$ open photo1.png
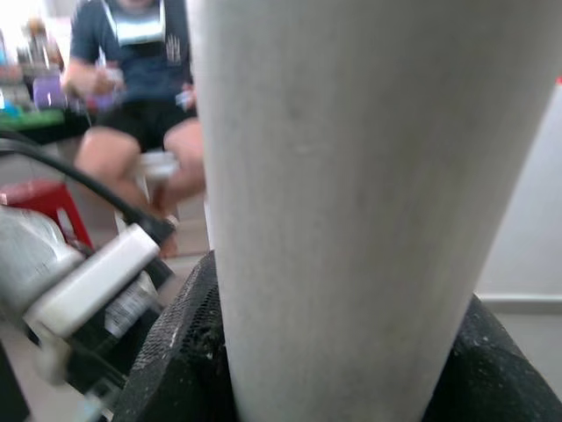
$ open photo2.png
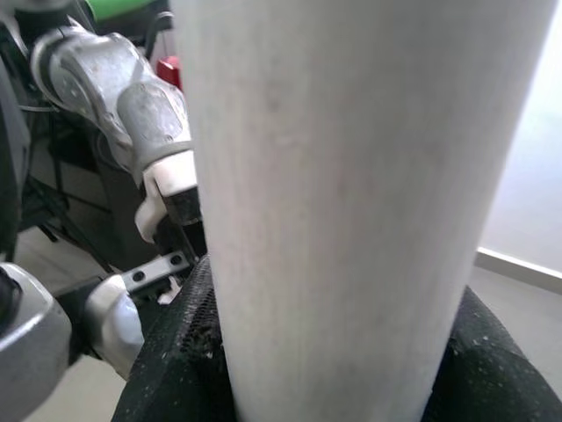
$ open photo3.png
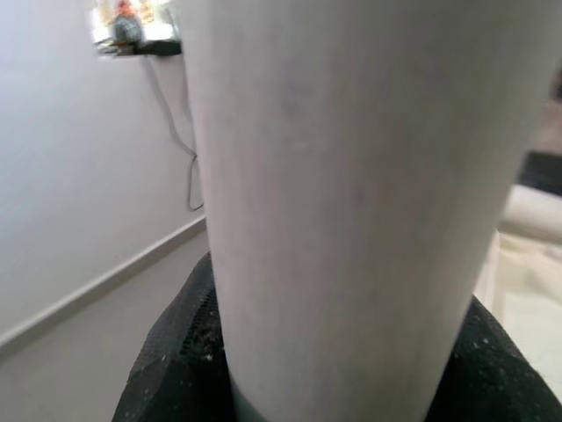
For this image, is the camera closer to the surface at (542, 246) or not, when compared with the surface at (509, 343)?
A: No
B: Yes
A

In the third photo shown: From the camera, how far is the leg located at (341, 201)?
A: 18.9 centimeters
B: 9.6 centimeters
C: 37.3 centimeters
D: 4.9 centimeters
D

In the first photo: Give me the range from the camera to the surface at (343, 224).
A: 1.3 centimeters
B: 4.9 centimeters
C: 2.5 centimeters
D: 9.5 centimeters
B

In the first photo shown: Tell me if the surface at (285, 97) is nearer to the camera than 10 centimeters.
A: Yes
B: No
A

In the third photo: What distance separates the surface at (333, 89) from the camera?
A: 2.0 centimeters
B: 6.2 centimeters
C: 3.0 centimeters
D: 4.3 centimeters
D

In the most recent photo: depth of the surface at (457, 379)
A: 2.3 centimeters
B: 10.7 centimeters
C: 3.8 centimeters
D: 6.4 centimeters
D

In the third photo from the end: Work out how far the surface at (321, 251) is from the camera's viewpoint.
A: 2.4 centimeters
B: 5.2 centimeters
B

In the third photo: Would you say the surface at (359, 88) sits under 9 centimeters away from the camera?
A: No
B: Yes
B

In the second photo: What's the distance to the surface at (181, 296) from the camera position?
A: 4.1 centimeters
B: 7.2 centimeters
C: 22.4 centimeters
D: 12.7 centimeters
B

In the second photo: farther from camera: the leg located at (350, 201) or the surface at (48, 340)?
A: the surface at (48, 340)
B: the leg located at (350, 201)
A

